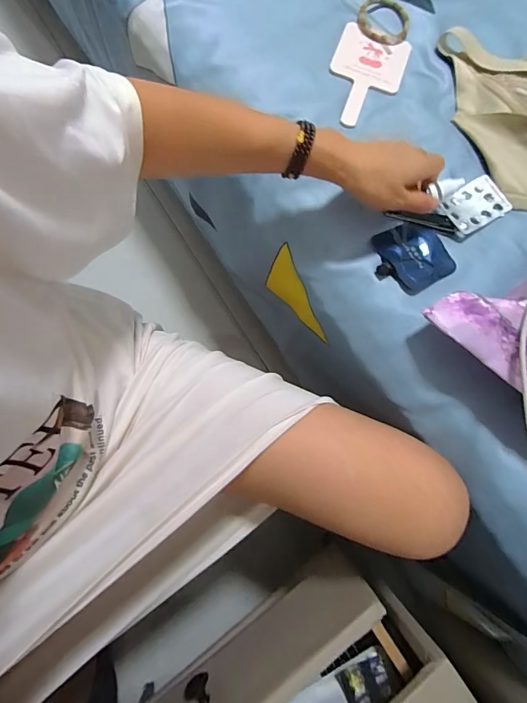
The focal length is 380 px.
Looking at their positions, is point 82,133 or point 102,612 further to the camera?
point 102,612

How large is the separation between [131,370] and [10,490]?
0.142 metres

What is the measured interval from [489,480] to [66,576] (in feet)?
1.244

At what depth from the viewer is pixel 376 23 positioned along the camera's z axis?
42.6 cm

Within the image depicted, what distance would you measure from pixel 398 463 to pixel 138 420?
24.0 cm

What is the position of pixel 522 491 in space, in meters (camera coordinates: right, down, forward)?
(0.235, 0.122, 0.365)

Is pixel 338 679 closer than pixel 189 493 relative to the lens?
No

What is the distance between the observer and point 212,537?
47.0 cm

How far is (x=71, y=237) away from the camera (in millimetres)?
228

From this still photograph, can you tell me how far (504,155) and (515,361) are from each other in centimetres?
27.1

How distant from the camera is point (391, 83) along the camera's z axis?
42.4 cm

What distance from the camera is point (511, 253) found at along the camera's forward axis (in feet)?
1.327

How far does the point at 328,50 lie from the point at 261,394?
1.384ft

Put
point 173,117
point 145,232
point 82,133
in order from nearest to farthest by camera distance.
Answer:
point 82,133
point 173,117
point 145,232

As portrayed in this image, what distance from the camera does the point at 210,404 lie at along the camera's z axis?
14.80 inches

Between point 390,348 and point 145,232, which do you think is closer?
point 390,348

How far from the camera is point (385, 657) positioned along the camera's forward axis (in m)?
0.441

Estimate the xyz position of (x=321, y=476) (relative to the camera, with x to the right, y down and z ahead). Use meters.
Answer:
(0.051, 0.106, 0.352)

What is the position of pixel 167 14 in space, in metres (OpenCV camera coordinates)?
(-0.121, -0.425, 0.423)

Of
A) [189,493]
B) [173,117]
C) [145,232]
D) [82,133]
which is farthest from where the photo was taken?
[145,232]

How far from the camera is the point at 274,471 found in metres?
0.358

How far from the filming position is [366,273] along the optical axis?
0.387 meters

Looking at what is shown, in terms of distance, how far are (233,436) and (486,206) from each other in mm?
369
